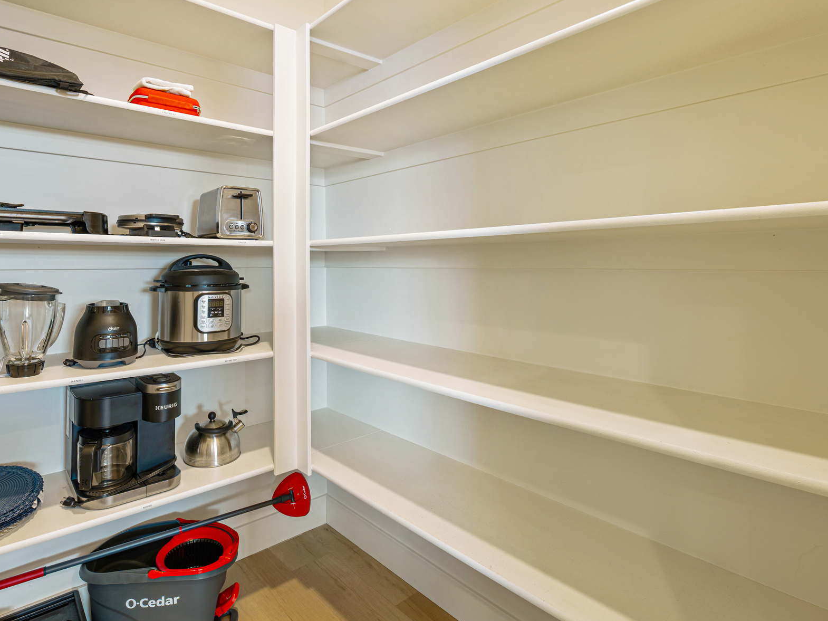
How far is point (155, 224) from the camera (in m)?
1.401
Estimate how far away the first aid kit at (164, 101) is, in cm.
139.9
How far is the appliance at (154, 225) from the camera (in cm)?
144.0
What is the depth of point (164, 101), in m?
1.371
